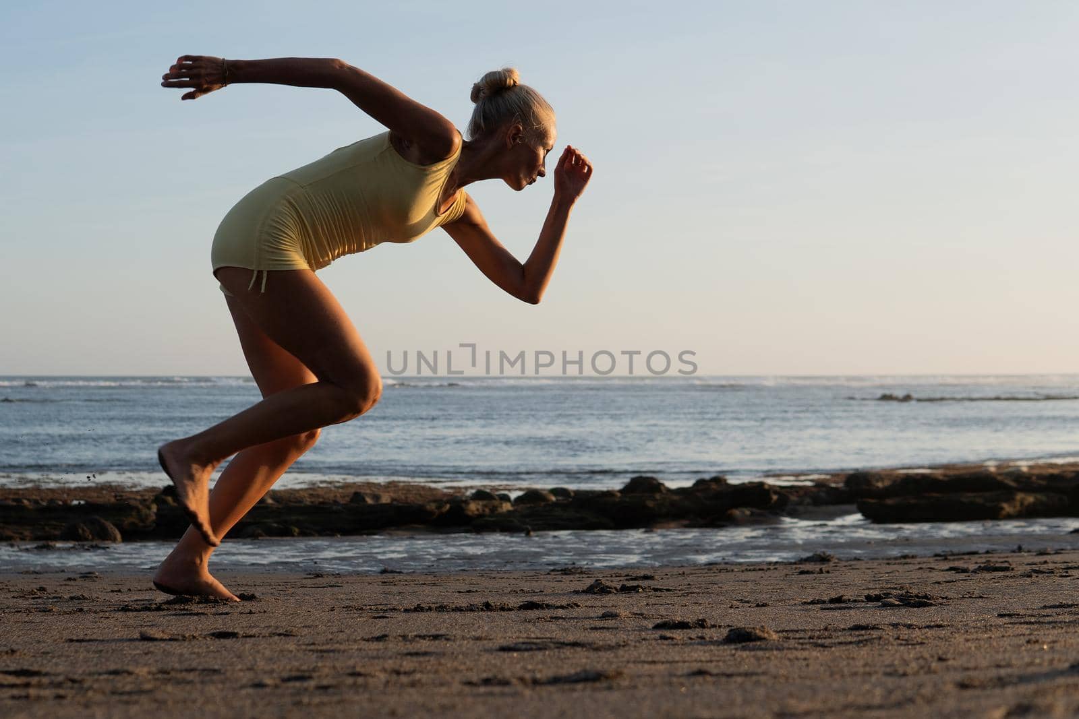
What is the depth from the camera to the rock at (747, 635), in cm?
275.6
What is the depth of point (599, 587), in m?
4.605
